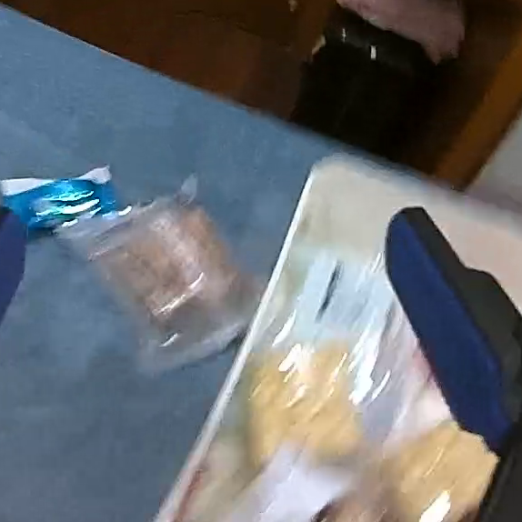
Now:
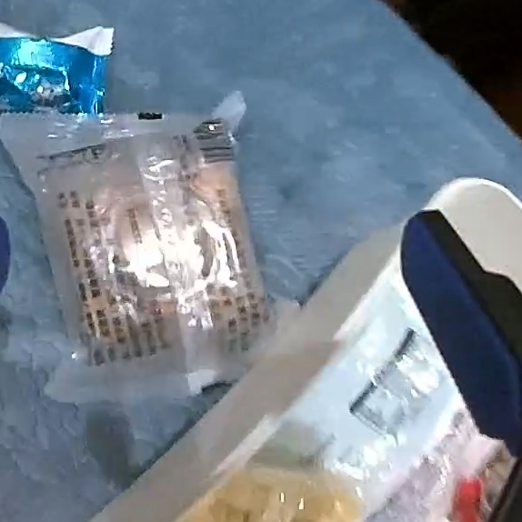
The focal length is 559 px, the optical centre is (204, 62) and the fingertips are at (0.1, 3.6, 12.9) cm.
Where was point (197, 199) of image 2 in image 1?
[188, 236]
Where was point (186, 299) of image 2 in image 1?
[201, 292]
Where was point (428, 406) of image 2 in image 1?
[369, 303]
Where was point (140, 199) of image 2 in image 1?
[157, 243]
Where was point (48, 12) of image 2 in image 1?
[63, 169]
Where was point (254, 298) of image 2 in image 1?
[240, 279]
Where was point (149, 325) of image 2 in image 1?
[186, 311]
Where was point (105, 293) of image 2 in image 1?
[154, 303]
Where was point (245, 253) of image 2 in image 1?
[225, 256]
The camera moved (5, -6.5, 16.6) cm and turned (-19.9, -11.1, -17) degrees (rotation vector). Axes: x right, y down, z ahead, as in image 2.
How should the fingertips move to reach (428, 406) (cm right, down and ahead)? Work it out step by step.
Same point in image 1: (369, 303)
Lens distortion: too large to triangulate
Depth: about 18.2 cm
Right of the camera: about 9.1 cm
Down from the camera: about 14.0 cm
Offset = (right, down, depth) - fingertips = (9.1, 14.0, 18.2) - (0.1, 3.6, 12.9) = (9.0, 10.4, 5.3) cm
Is that point where the fingertips would close? no
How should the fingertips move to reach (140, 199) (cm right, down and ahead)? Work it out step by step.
Same point in image 1: (157, 243)
Lens distortion: small
Corrected for the turn = (157, 243) rotated by (19.9, 11.1, 17) degrees = (244, 40)
Parallax in y = 40 - 199 = -159 px
Pixels from centre = 40 - 62 = -22 px
Depth = (focal length * move down - pixels from centre * move ahead) / parallax = (559 * (-6.5) - (-22) * 16.6) / (-159) = (-3633.5 - (-365.2)) / (-159) = -3268.3 / (-159) = 20.6 cm
Right of the camera: about -2.4 cm
Down from the camera: about 5.2 cm
Offset = (right, down, depth) - fingertips = (-2.4, 5.2, 20.6) - (0.1, 3.6, 12.9) = (-2.5, 1.6, 7.7) cm
Is that point where the fingertips would close? no
